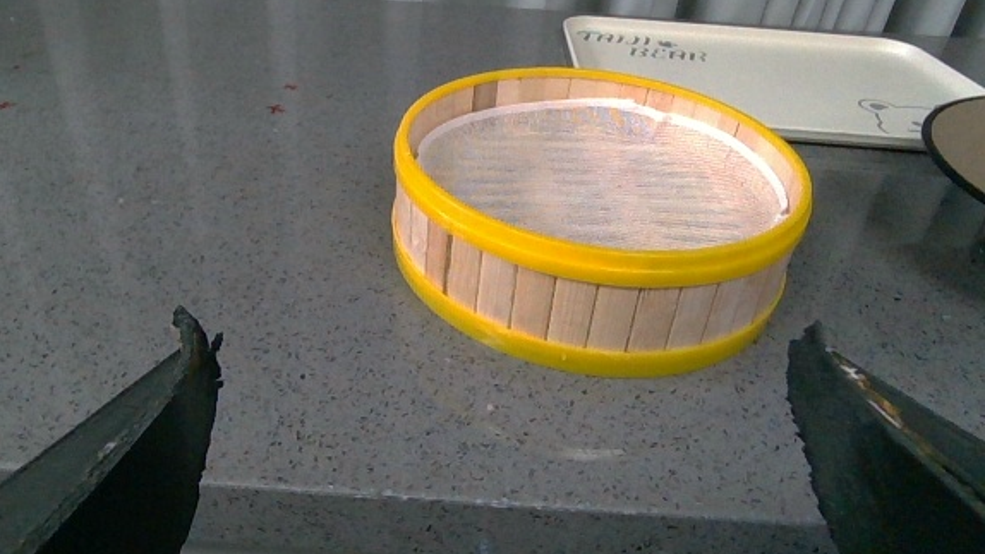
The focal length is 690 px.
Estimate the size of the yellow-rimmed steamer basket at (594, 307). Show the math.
True size ≈ 19.3 cm
Edge pixels: (395, 172), (785, 269)
Apparent size = √((785 − 395)² + (269 − 172)²) = 402 px
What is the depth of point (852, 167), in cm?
51.2
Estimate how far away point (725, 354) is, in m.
0.326
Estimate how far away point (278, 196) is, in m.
0.436
